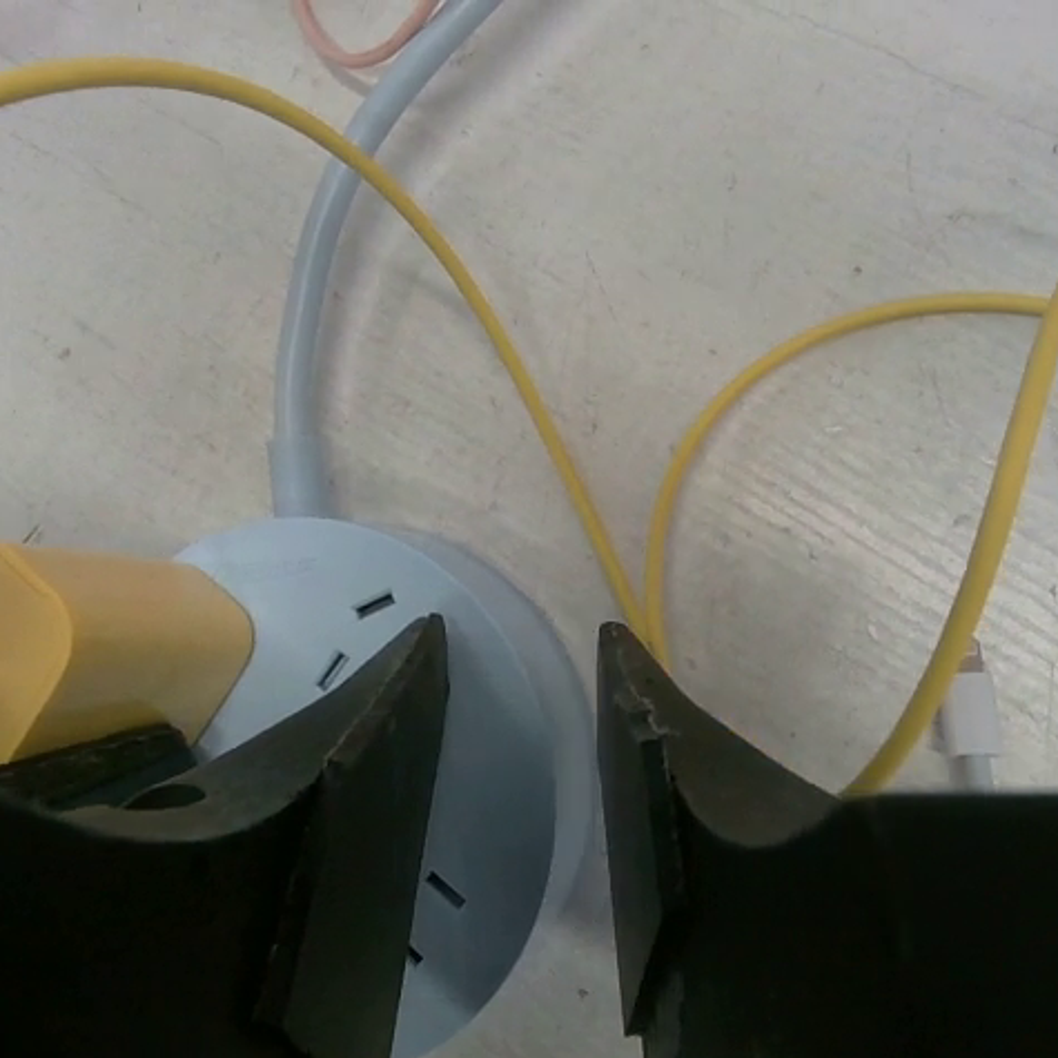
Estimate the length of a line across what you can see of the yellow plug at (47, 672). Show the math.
True size ≈ 2.9 cm
Edges: (28, 546), (59, 746)
Size in the image = √((59 - 28)² + (746 - 546)²) = 202 px
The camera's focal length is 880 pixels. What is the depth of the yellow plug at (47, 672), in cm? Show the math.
Depth = focal length × true size / size in the image = 880 × 2.9 / 202 = 12.6 cm
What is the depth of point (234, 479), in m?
0.190
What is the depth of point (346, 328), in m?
0.186
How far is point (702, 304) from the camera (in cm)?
16.6
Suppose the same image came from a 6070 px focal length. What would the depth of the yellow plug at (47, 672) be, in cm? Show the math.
Depth = focal length × true size / size in the image = 6070 × 2.9 / 202 = 87.1 cm
